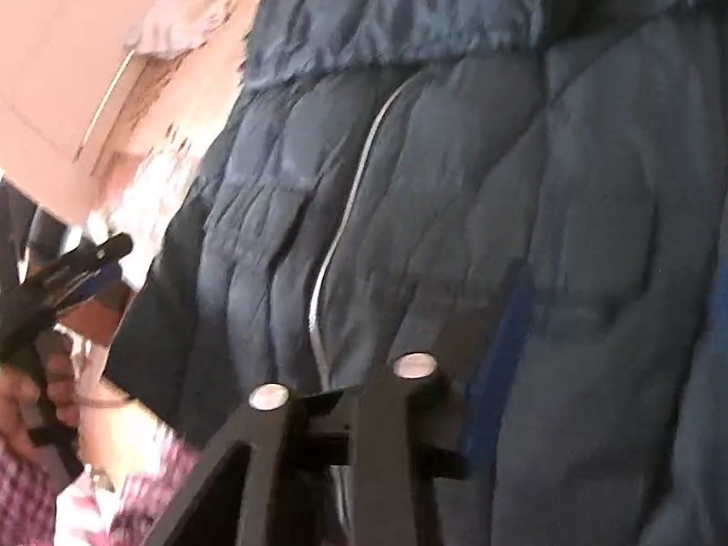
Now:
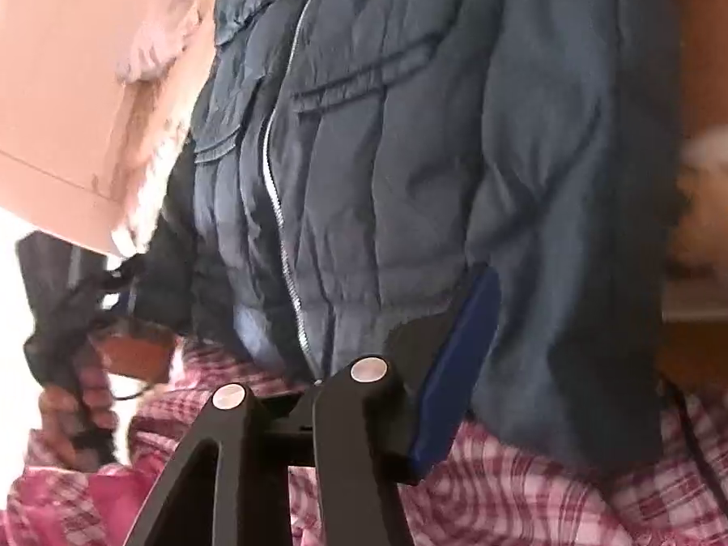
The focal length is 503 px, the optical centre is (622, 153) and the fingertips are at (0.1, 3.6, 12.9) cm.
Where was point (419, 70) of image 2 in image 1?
[586, 334]
